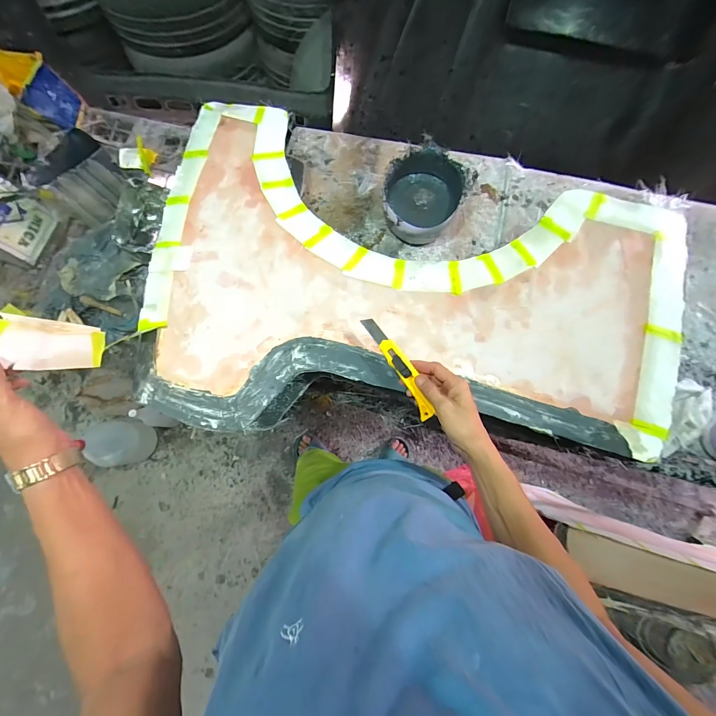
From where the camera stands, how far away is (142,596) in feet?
1.078

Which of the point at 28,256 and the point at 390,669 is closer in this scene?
the point at 390,669

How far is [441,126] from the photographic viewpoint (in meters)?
1.190

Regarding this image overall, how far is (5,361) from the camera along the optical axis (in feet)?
1.135

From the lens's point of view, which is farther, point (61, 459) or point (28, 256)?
point (28, 256)

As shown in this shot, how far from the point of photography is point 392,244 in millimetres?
771

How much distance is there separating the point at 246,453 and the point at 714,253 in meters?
1.527

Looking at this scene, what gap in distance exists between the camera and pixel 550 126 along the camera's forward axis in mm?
1087

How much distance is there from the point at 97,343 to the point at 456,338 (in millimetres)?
523

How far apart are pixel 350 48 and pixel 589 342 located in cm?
122.3

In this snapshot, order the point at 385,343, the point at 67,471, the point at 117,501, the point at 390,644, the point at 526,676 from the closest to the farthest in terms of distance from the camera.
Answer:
1. the point at 526,676
2. the point at 390,644
3. the point at 67,471
4. the point at 385,343
5. the point at 117,501

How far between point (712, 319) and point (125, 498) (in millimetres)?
1950

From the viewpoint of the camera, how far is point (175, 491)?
1.345 m

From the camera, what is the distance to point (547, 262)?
54.9 cm

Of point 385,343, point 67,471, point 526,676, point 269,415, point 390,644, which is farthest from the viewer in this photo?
point 269,415

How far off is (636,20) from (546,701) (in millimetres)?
1413

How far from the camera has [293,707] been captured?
19.2 centimetres

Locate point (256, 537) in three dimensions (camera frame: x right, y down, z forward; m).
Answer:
(-0.407, 0.719, 1.299)

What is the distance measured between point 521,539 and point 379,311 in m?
0.379

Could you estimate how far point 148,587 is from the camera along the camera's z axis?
33.6 centimetres

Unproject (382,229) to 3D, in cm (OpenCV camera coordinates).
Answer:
(5.9, -31.3, 78.1)

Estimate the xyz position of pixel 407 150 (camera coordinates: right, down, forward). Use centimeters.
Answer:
(10.7, -44.5, 69.2)

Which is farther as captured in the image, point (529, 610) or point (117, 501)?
point (117, 501)
